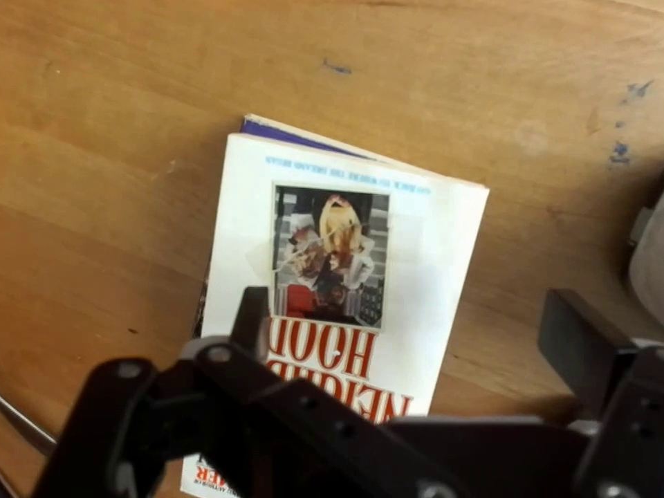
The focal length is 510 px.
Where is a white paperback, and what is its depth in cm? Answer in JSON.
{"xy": [345, 229], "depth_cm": 20.7}
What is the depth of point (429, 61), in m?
0.228
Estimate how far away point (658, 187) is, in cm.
21.7
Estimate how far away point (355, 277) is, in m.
0.210
